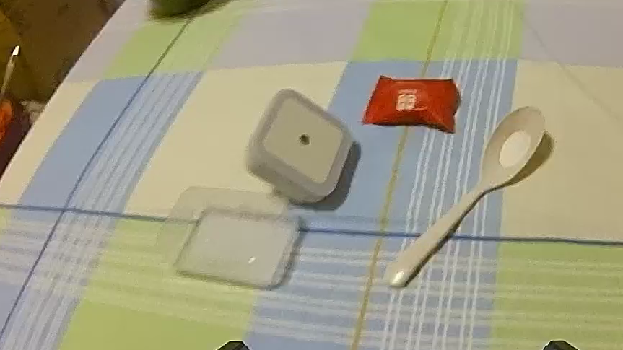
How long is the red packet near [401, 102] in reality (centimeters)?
6.7
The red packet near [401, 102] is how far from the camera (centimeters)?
39.6
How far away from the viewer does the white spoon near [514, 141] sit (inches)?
14.5
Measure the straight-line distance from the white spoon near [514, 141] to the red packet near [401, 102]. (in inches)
3.5
